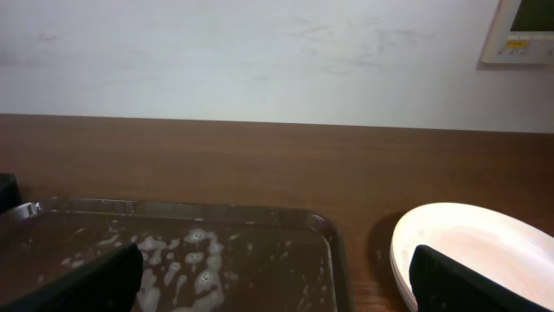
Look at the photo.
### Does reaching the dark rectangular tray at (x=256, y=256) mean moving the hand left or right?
left

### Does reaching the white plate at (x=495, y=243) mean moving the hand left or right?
right

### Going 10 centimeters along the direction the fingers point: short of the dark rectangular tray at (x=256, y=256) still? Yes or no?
yes

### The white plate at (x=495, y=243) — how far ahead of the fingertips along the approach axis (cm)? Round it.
17

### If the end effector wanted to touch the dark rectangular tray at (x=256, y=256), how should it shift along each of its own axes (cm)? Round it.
left 2, down 16, forward 16

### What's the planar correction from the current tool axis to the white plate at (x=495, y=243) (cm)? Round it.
right 25, down 15

